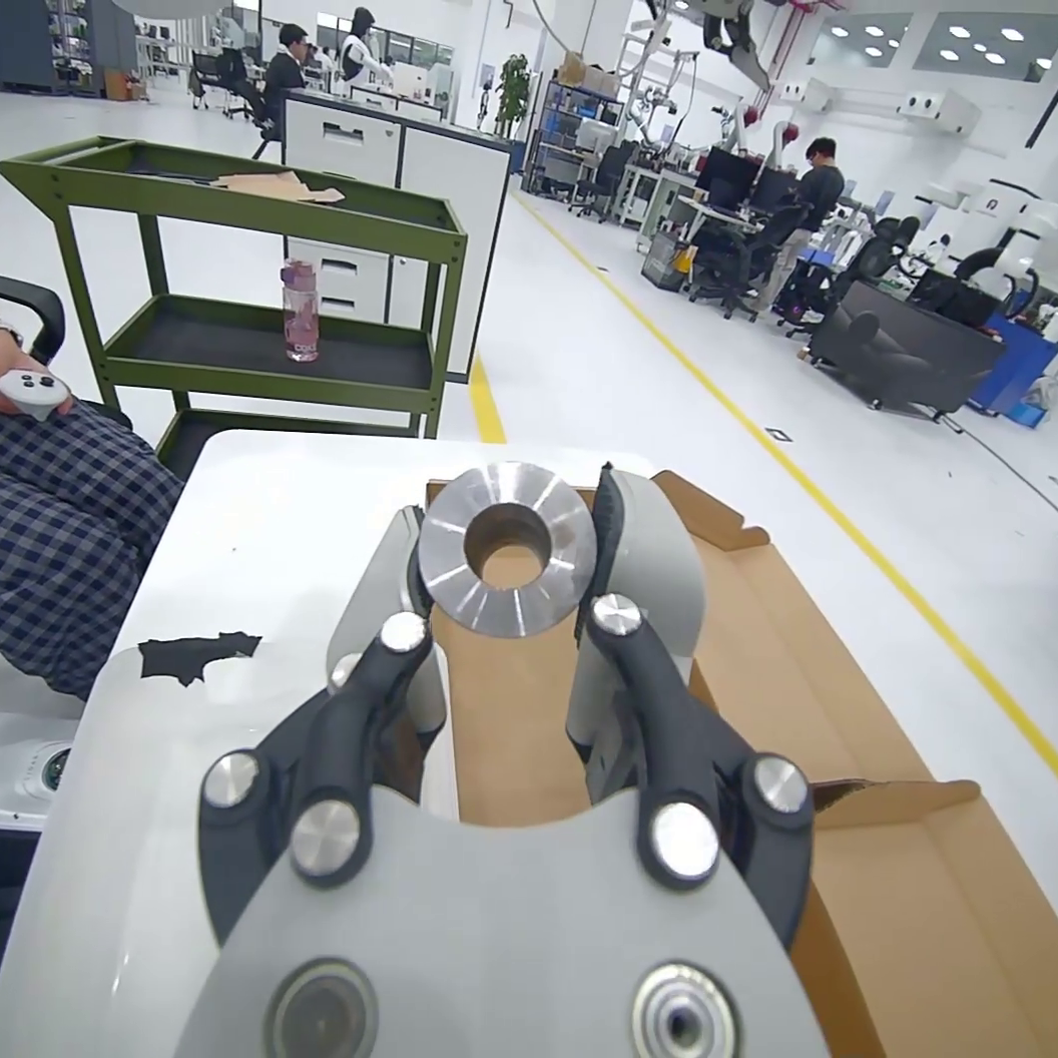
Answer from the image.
If the short metal cylinder at <469, 523> tows the green cart behind it, which way is the pair heading in the image, left or right? Answer: right
Of the short metal cylinder at <469, 523> or the green cart, which would a right-moving sweep hit last? Answer: the short metal cylinder
If this picture were rotated 90 degrees clockwise, which of the short metal cylinder at <469, 523> or the green cart would be further left? Answer: the short metal cylinder
